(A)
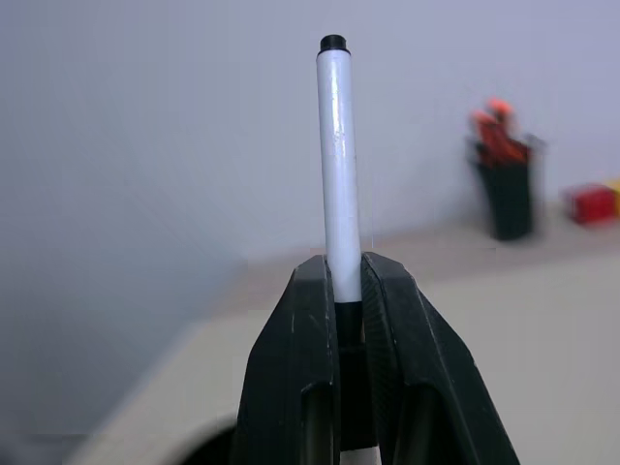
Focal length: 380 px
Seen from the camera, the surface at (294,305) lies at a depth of 7 cm.
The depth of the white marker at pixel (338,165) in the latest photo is 10 cm.
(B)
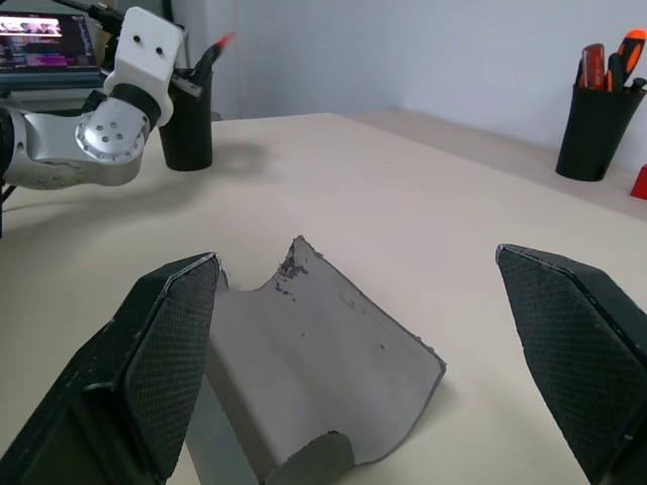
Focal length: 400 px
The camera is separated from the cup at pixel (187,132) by 49 cm.
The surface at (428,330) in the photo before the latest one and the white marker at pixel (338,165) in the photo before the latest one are 5 cm apart.
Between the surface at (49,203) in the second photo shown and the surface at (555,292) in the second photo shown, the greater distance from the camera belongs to the surface at (49,203) in the second photo shown.
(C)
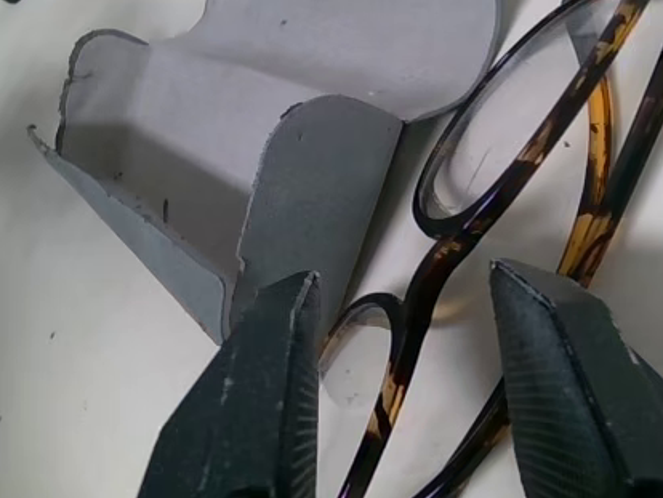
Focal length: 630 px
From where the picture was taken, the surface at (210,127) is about 21 cm away.
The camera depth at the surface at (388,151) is 14 cm.
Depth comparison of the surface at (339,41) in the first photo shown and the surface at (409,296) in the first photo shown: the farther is the surface at (339,41) in the first photo shown.
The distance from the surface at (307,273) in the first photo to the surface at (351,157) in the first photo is 3 cm.
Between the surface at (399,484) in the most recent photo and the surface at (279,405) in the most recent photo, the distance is 6 cm.
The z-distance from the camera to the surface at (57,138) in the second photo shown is 33 cm.
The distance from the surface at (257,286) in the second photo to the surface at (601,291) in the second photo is 24 cm.
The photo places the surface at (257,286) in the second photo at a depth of 29 cm.
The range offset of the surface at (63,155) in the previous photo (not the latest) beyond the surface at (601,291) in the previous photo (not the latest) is 26 cm.
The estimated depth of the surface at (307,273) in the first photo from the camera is 9 cm.
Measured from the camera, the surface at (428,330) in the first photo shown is 7 cm away.
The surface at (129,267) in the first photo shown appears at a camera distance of 82 cm.
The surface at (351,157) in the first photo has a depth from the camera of 10 cm.
